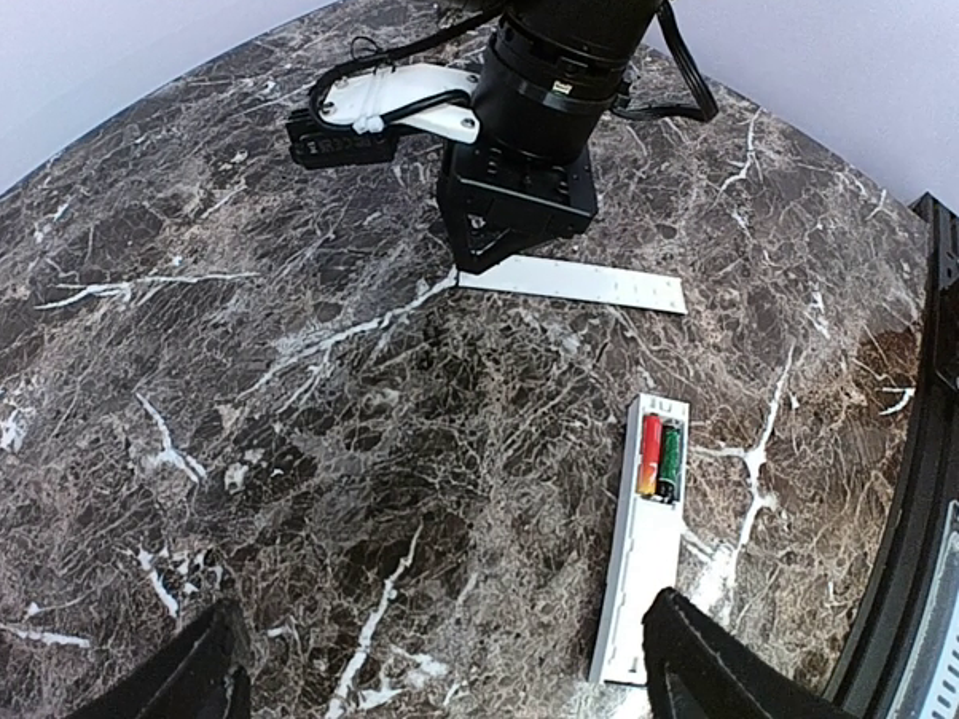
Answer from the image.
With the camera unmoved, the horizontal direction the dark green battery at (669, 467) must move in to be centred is left.
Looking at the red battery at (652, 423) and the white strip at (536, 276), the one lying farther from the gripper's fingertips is the white strip.
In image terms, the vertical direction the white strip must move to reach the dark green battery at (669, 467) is down.
